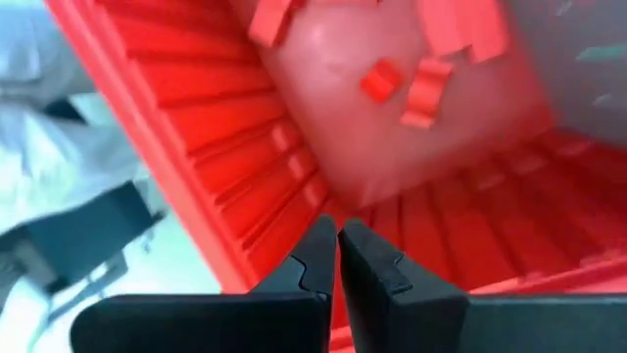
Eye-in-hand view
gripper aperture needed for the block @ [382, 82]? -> 3.2 centimetres
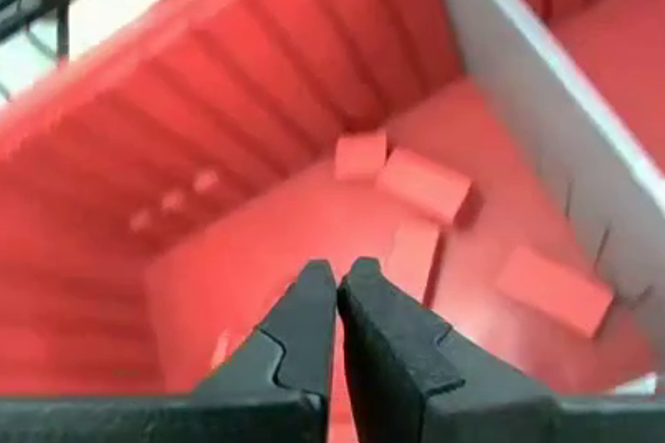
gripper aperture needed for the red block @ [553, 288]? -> 3.2 centimetres
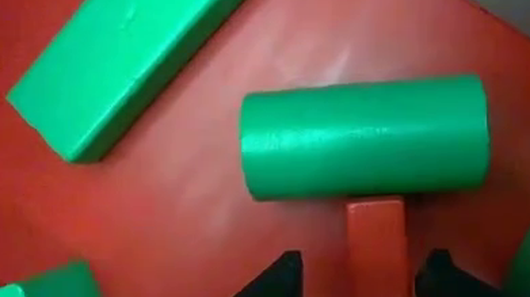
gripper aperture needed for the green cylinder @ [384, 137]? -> 2.5 centimetres
